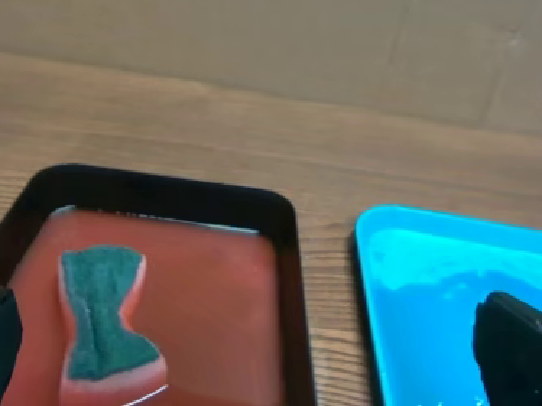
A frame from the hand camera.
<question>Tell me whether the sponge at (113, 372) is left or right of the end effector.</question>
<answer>left</answer>
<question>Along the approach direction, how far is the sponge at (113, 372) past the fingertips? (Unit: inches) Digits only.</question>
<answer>3.3</answer>
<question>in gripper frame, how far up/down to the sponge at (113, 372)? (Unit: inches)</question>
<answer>4.9 down</answer>
